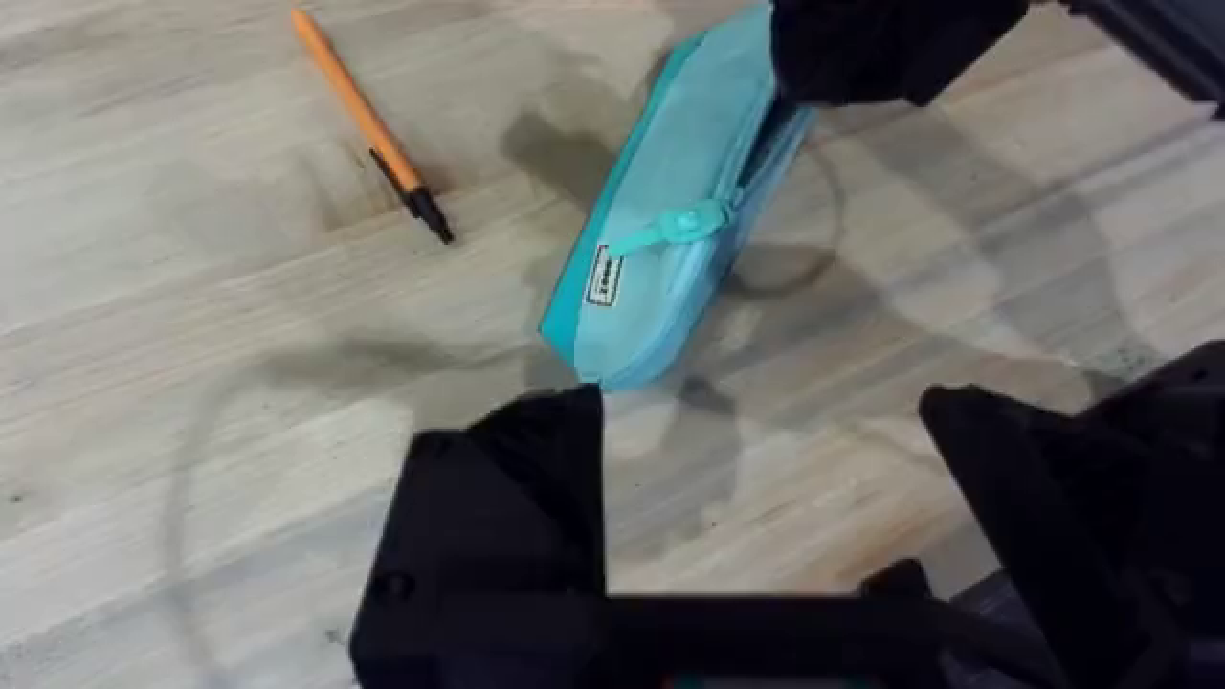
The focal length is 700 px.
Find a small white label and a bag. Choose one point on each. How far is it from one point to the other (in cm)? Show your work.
Small white label: pixel (605, 268), depth ~ 36.8 cm
Bag: pixel (716, 136), depth ~ 34.5 cm
Difference across the image ~ 8.3 cm
Depth difference = 36.8 - 34.5 = 2.3 cm
Total distance = sqrt(difference across the image**2 + depth difference**2) = sqrt(8.3**2 + 2.3**2) = 8.6 cm
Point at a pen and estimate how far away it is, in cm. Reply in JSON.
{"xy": [393, 163], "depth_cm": 37.9}
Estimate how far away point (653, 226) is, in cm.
34.7
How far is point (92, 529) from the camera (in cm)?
33.8
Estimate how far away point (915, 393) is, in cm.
47.0
